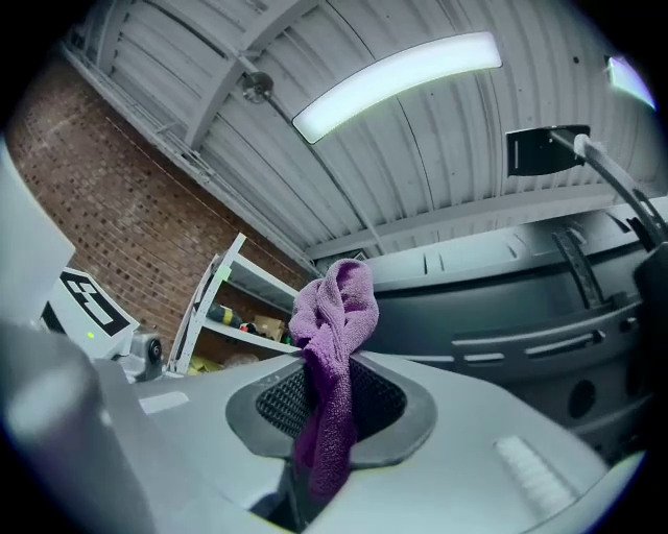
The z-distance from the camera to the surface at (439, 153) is 0.91 m.
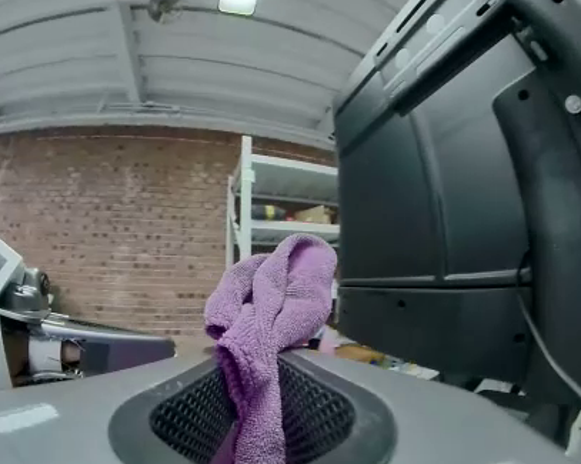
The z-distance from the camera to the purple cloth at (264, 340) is 0.09 m.
